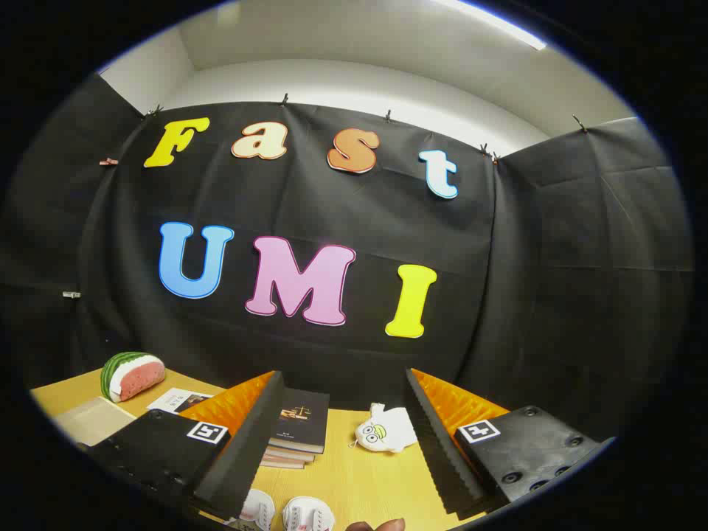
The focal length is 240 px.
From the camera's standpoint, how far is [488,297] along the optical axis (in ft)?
3.074

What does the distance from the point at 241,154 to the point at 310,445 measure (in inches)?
41.91

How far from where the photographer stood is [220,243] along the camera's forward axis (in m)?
0.751

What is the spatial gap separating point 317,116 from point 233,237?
2.245ft

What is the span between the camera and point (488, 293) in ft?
3.105

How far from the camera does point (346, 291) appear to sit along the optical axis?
81.8 centimetres

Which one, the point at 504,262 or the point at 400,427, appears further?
the point at 504,262

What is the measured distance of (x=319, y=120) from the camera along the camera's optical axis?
844 mm

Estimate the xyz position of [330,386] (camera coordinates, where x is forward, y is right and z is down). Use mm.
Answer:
(776, -85, 502)

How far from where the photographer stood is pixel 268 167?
2.604 feet

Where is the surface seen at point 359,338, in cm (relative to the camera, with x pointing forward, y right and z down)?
(81.4, 2.0, 29.5)

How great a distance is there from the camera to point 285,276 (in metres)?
0.784

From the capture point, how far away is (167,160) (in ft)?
2.369

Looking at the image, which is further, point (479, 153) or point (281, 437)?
point (479, 153)

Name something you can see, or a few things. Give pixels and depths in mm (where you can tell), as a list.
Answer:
- booklet [179, 400]: 420 mm
- light wooden table [356, 479]
- pale flat sheet [91, 420]

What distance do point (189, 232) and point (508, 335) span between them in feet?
4.318

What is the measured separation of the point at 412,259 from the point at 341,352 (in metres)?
0.462

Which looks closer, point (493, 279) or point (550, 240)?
point (550, 240)
